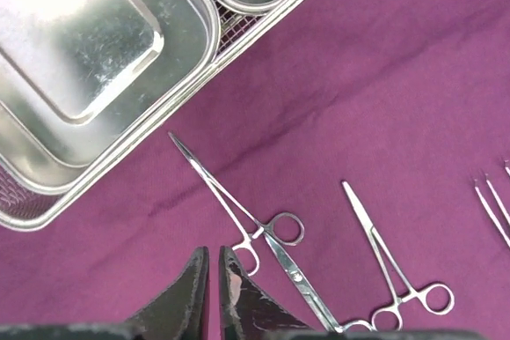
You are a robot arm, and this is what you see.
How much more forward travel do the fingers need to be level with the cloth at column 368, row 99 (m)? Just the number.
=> 0.14
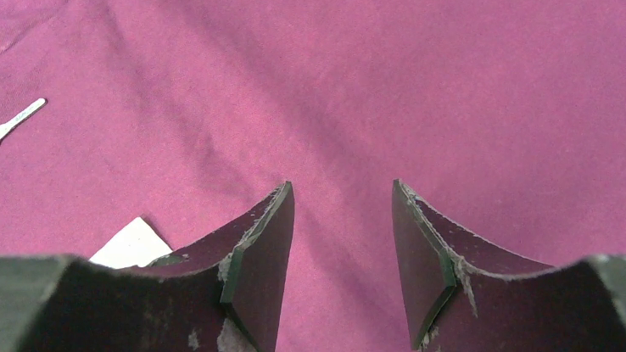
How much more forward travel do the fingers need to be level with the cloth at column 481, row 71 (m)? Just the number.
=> 0.10
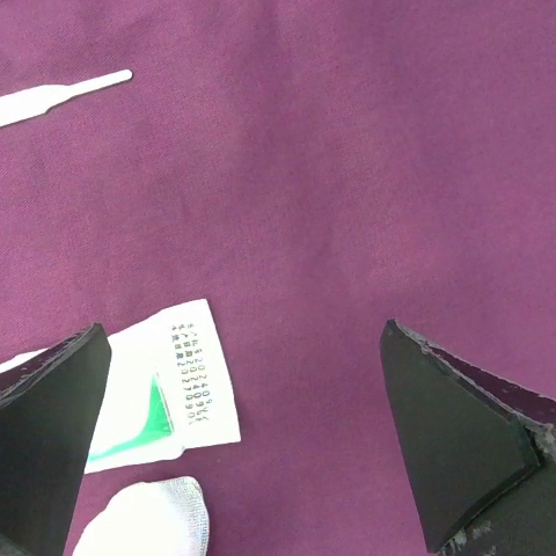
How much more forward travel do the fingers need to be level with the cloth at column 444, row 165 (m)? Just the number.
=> 0.08
